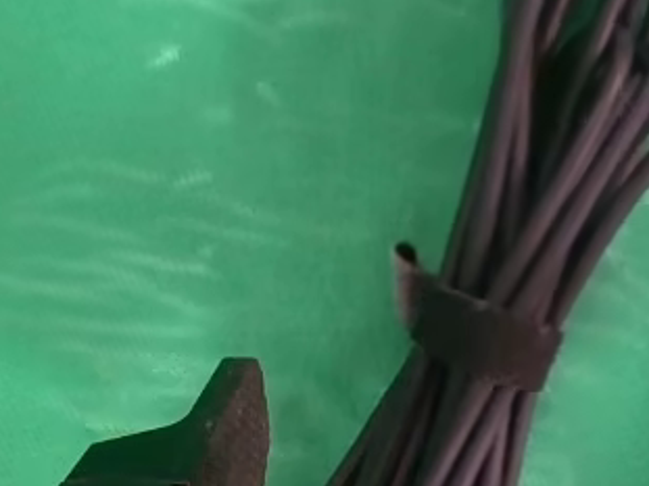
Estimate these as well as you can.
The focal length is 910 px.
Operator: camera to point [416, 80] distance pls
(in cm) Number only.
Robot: 17.0
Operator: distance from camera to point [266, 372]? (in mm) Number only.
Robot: 178
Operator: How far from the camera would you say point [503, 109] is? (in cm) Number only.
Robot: 14.9
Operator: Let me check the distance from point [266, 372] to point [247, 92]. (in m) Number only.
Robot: 0.052
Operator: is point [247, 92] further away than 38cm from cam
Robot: No.
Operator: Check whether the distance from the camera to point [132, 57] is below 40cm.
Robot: Yes.
